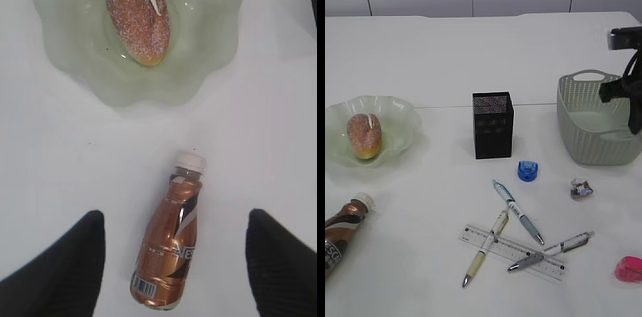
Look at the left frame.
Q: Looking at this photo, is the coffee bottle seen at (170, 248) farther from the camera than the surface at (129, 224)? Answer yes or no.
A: No
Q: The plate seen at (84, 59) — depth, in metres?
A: 0.365 metres
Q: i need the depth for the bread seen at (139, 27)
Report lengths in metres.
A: 0.333 metres
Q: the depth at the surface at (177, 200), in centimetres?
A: 34.8 centimetres
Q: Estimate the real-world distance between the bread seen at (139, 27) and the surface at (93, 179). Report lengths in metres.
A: 0.180 metres
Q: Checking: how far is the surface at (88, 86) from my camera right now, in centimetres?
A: 36.1 centimetres
